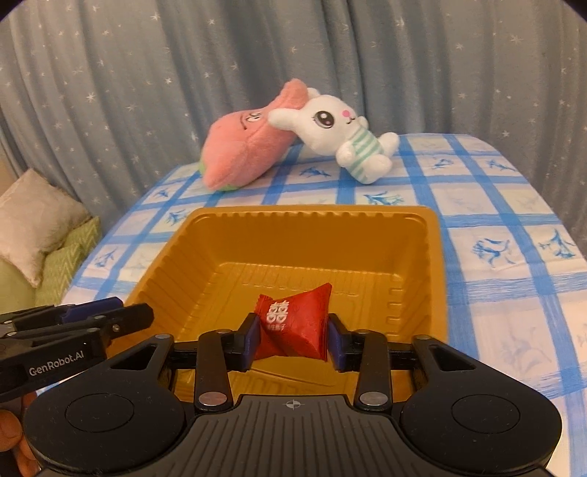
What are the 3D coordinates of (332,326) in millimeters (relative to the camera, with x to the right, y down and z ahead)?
(17, 31, 115)

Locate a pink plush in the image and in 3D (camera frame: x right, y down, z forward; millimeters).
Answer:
(244, 147), at (-76, -168, 405)

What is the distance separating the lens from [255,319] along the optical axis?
0.399 feet

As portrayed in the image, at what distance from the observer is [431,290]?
0.549ft

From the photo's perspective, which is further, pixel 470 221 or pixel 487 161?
pixel 487 161

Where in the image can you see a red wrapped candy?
[297, 325]

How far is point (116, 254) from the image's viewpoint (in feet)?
1.379

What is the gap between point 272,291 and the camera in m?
0.285

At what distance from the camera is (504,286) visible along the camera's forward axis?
217mm

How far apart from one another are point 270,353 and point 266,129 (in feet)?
1.192

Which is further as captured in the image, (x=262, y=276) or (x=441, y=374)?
(x=262, y=276)

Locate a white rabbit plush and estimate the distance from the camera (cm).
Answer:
[341, 127], 35.2 cm

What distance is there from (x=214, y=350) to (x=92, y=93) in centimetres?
92.4

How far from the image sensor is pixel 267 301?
14.3cm

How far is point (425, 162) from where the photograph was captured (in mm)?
424

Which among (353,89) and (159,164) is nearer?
(353,89)

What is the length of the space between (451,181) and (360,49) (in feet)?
1.182

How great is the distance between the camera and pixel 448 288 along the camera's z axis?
0.237m

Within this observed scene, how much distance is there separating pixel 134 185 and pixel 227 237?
2.336 feet

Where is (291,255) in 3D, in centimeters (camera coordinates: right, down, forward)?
(-0.1, 0.1, 29.3)
